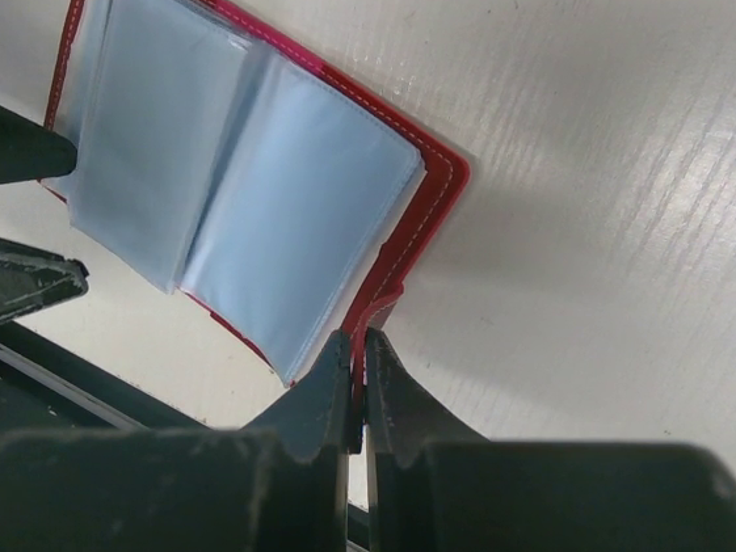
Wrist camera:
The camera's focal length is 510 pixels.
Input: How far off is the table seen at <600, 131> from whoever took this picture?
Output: around 140 millimetres
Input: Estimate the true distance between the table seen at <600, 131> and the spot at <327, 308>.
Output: around 98 millimetres
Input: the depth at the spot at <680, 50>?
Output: around 130 millimetres
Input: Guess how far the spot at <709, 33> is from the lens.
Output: around 127 millimetres
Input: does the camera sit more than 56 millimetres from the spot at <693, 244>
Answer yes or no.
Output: yes
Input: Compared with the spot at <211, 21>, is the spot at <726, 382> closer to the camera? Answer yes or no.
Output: yes
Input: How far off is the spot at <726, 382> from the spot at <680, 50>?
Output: around 91 millimetres
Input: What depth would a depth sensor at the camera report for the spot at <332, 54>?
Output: around 162 millimetres
